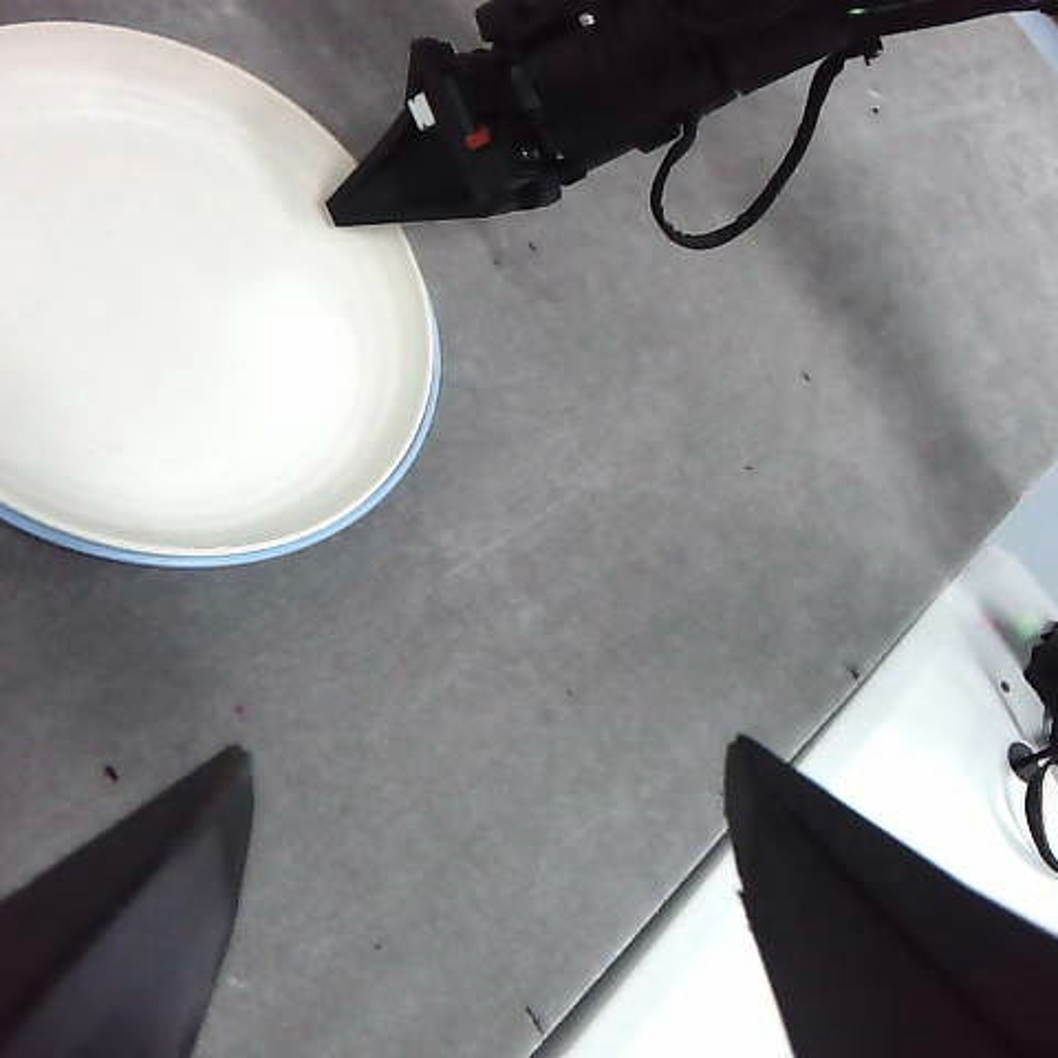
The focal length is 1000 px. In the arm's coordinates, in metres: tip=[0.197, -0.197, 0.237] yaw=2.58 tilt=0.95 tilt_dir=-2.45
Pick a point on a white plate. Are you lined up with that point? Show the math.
White plate: at (102, 303)
Spot straight below the gripper: (206, 973)
Gap right in the picture ≈ -0.070 m
Gap up in the picture ≈ 0.214 m
Picture right, in the arm's axes = (cos(yaw), sin(yaw)) = (cos(2.58), sin(2.58)) = (-0.846, 0.533)
Picture up, in the arm's axes = (-sin(yaw), cos(yaw)) = (-0.533, -0.846)
Move = gap right × picture right + gap up × picture up = -0.070 × (-0.846, 0.533) + 0.214 × (-0.533, -0.846) = (-0.055, -0.218) m
Target = tip + move = (0.197, -0.197) + (-0.055, -0.218) = (0.142, -0.415) m
Length of the move = √((-0.055)² + (-0.218)²) = 0.225 m
Lined up (within 0.02 m)? 0.225 ≥ 0.02, so no
